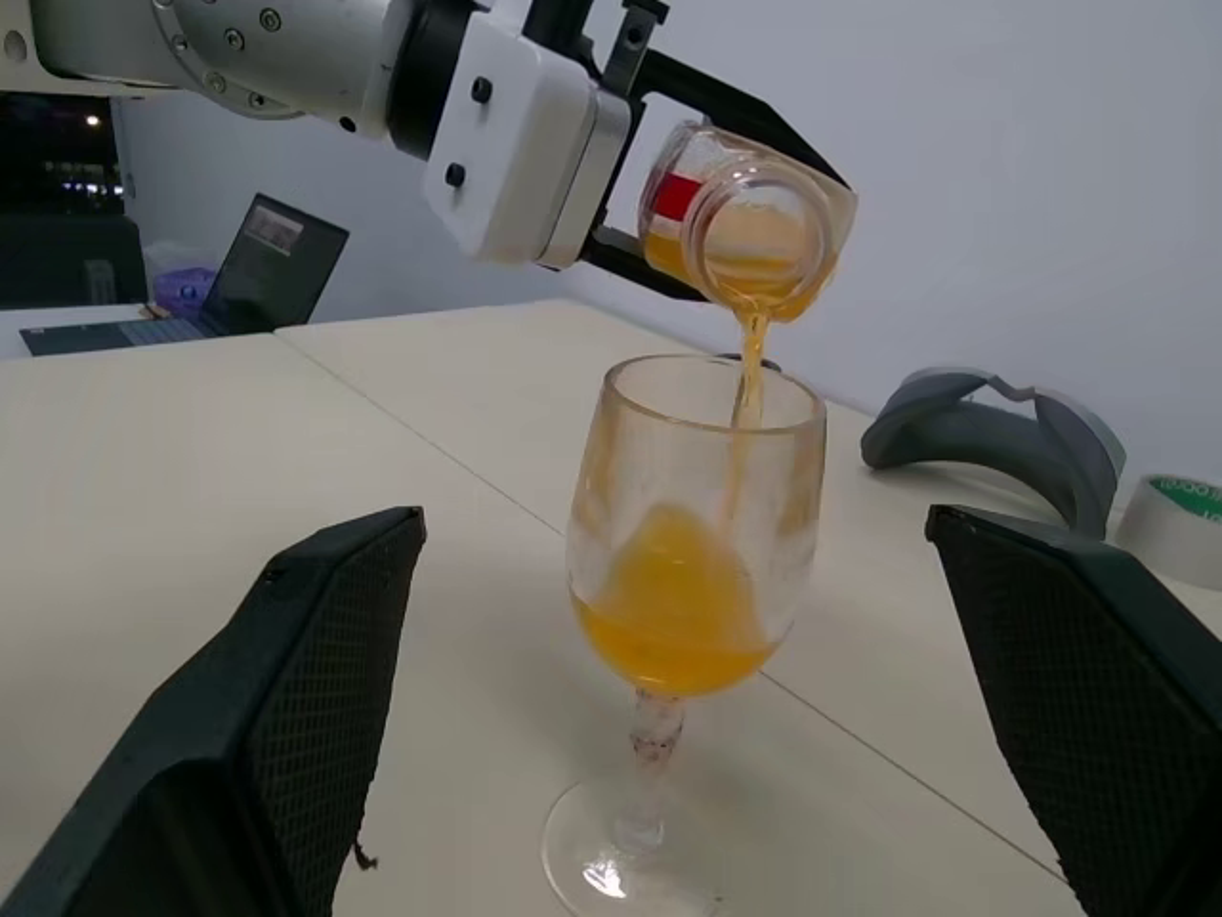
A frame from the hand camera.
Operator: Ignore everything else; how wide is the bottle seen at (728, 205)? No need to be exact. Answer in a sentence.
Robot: The width across the bottle seen at (728, 205) works out to 0.05 m.
